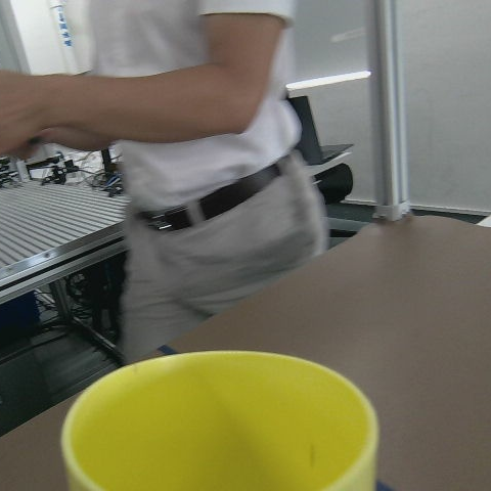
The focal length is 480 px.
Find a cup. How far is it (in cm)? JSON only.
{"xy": [209, 419], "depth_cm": 15.7}
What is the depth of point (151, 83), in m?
0.523
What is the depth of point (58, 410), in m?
0.427
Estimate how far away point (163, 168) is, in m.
0.666
